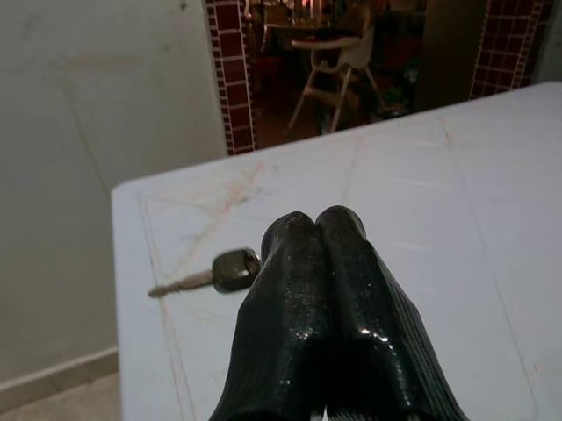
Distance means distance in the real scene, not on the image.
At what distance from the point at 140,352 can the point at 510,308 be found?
0.223m

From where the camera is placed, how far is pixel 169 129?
2.560 ft

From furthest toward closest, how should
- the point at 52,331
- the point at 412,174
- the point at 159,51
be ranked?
1. the point at 52,331
2. the point at 159,51
3. the point at 412,174

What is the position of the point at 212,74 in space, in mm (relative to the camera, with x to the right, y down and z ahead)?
(-144, -275, 754)

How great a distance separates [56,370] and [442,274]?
3.364 ft

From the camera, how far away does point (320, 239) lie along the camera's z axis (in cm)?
8.3

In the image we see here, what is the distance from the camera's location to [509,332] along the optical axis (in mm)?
198

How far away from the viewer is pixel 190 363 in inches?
7.63

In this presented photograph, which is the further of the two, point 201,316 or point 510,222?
point 510,222

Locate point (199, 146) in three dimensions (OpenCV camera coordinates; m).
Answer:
(-0.186, -0.131, 0.816)

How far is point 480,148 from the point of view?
424mm

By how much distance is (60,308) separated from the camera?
2.772 ft

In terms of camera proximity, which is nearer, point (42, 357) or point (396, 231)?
point (396, 231)

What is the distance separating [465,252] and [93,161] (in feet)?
2.433

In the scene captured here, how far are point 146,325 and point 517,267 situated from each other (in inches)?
9.88

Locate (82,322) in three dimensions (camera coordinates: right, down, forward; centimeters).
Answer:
(-49.7, 29.9, 88.0)

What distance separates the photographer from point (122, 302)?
238mm

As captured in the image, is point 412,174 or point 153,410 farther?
point 412,174

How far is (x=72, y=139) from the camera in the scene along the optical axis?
72.2 centimetres

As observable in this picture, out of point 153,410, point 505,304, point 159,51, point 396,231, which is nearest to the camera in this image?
point 153,410

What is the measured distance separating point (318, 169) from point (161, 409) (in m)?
0.282

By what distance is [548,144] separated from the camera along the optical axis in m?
0.423

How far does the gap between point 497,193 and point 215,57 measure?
1.955 feet
